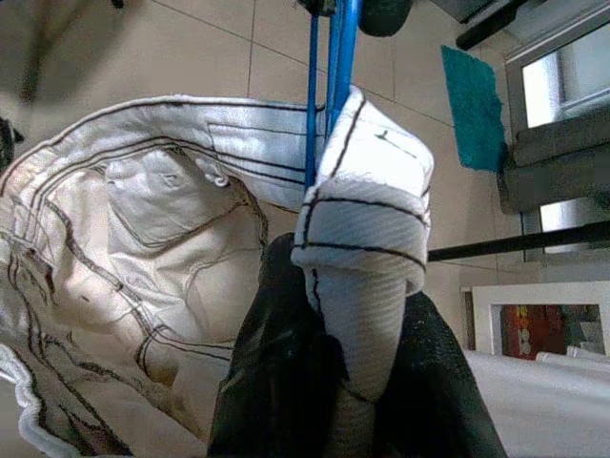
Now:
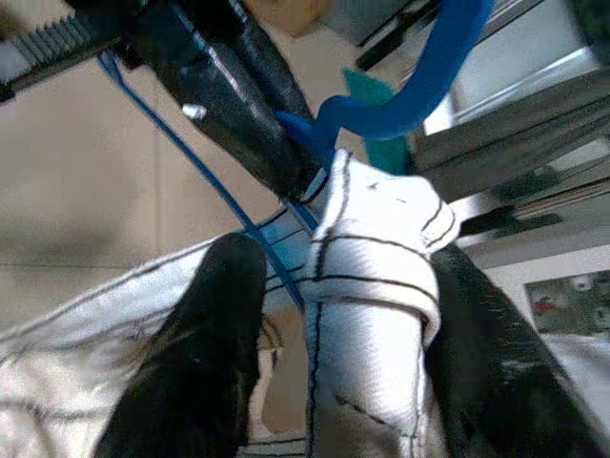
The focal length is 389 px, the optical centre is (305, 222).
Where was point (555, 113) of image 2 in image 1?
out of view
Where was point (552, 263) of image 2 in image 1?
out of view
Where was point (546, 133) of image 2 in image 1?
out of view
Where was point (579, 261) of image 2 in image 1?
out of view
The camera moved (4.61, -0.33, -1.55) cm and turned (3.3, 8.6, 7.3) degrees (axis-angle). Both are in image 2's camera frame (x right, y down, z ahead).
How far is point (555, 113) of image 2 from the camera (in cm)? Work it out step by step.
In image 1: out of view, so can't triangulate
Estimated depth ≈ 103.9 cm
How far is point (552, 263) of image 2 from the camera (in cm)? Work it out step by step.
In image 1: out of view, so can't triangulate
Estimated depth ≈ 98.8 cm
